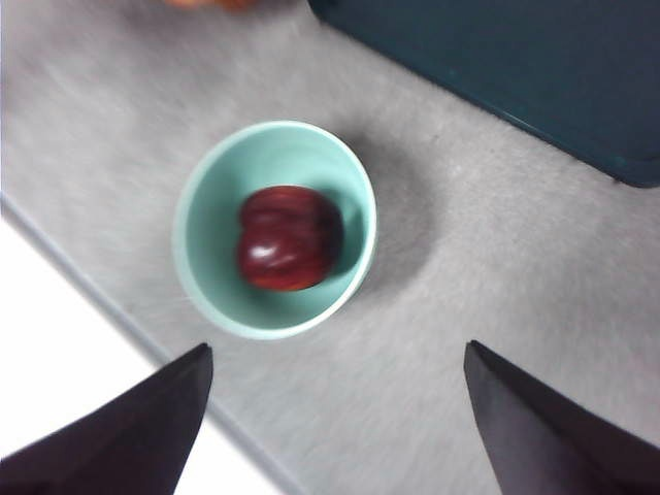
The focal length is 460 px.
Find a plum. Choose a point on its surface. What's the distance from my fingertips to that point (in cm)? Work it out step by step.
Where the fingertips would meet: pixel (341, 357), depth ≈ 12.3 cm
Plum: pixel (288, 236), depth ≈ 25.7 cm
Ahead = object depth − fingertip depth = 25.7 − 12.3 = 13.4 cm
Right of the fingertips ≈ -2.9 cm
Down from the fingertips ≈ -3.5 cm
Distance = √(ahead² + right² + down²) = √(13.4² + (-2.9)² + (-3.5)²) = 14.1 cm
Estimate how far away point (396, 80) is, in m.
0.305
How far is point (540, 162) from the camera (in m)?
0.270
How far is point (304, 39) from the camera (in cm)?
33.1
